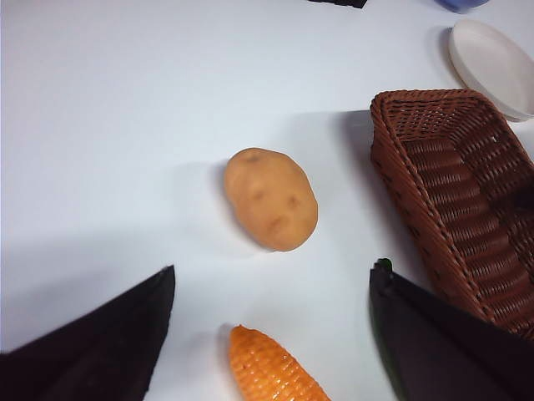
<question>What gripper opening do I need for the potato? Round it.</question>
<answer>The potato: about 7 cm.</answer>
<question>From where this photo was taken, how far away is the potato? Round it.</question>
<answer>Its depth is about 29 cm.</answer>
